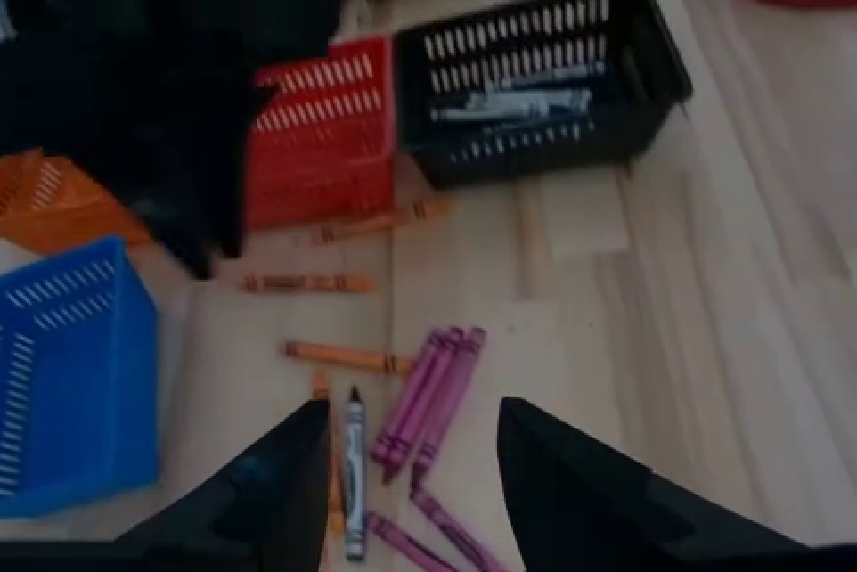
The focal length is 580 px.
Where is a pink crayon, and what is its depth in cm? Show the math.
Pixel: (457, 380)
Edge pixels: (413, 483), (479, 329)
Apparent size = sqrt((479 - 413)^2 + (483 - 329)^2) = 168 px
True size ≈ 8.9 cm
Depth = focal length * true size / apparent size = 580 * 8.9 / 168 = 30.7 cm
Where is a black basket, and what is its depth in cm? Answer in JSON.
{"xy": [517, 41], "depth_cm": 37.8}
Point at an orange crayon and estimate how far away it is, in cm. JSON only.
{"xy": [362, 359], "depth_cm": 32.4}
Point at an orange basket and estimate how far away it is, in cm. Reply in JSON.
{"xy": [45, 216], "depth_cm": 39.3}
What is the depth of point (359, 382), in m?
0.323
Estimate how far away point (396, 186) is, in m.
0.383
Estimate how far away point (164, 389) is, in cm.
35.4
